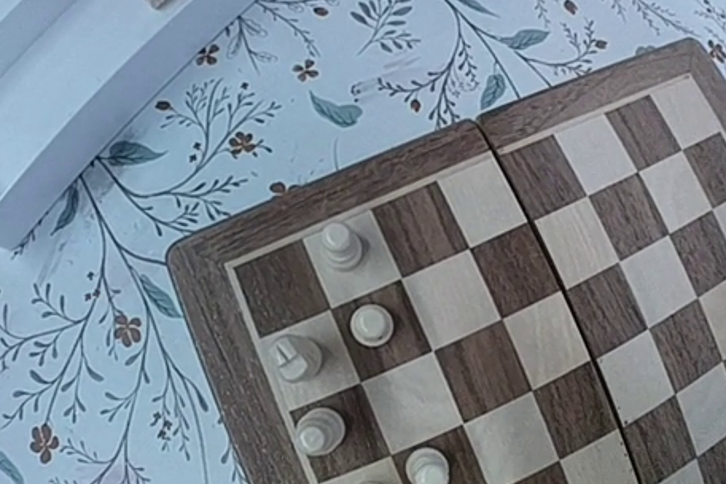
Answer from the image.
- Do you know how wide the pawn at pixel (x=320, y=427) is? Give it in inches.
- 0.7 inches
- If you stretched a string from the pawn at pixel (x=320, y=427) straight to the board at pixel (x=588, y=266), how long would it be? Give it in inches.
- 4.9 inches
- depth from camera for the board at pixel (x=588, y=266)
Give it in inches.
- 7.9 inches
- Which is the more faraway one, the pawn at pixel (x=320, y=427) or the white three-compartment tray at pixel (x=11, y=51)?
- the white three-compartment tray
